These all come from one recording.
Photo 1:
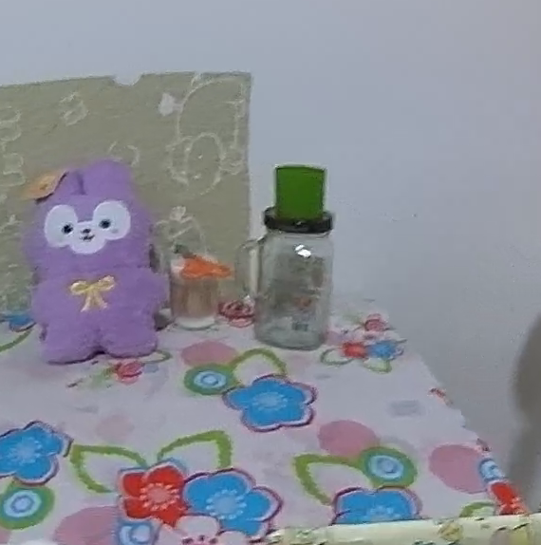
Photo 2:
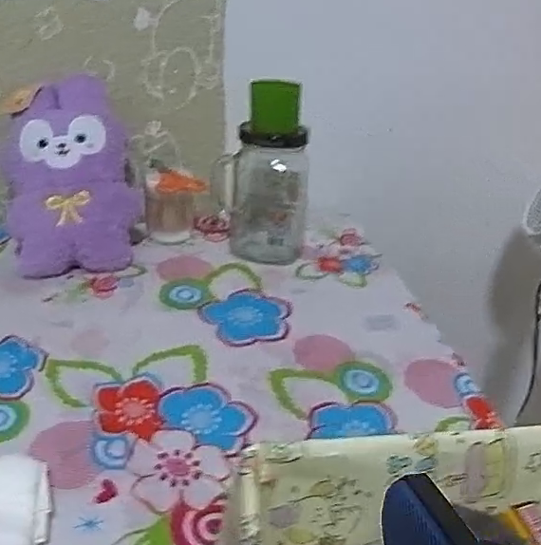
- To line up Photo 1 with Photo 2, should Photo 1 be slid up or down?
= up
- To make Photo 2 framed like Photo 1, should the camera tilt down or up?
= up
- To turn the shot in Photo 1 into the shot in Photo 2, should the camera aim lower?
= yes
